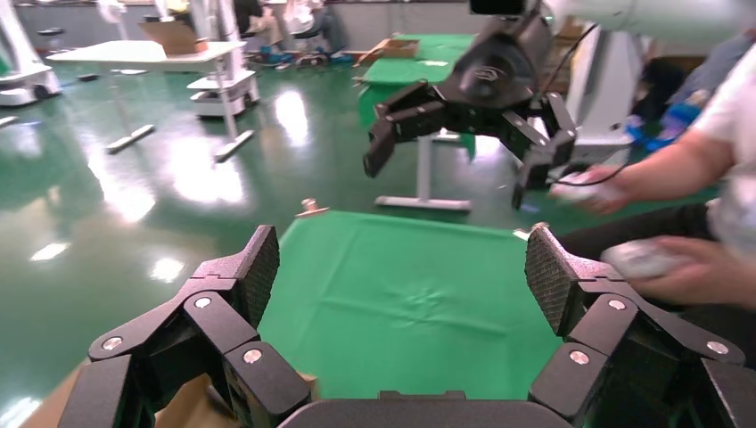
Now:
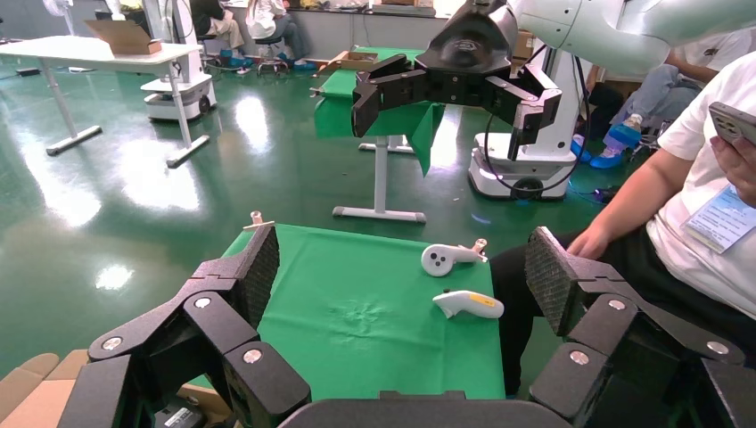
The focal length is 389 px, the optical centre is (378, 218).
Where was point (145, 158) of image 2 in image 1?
[194, 153]
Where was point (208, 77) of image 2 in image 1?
[250, 73]
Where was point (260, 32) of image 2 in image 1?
[298, 27]
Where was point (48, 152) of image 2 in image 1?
[107, 151]
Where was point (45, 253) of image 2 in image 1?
[109, 245]
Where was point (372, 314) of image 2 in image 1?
[431, 298]
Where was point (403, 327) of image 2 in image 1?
[464, 312]
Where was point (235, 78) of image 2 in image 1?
[275, 74]
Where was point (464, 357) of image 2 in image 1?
[530, 343]
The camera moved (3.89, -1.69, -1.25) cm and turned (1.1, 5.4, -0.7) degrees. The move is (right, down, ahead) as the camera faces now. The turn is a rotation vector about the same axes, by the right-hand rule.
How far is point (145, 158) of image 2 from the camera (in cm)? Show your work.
Same point in image 1: (194, 153)
Lens distortion: small
Without the rotation = (194, 153) rotated by (-1.1, -5.4, 0.7) degrees = (148, 155)
Disparity in x = 148 − 145 = 3 px, too small to triangulate
Depth ≈ 283.2 cm
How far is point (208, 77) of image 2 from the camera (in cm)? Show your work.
Same point in image 1: (250, 73)
Lens distortion: small
Without the rotation = (250, 73) rotated by (-1.1, -5.4, 0.7) degrees = (211, 75)
Disparity in x = 211 − 208 = 3 px, too small to triangulate
Depth ≈ 358.7 cm
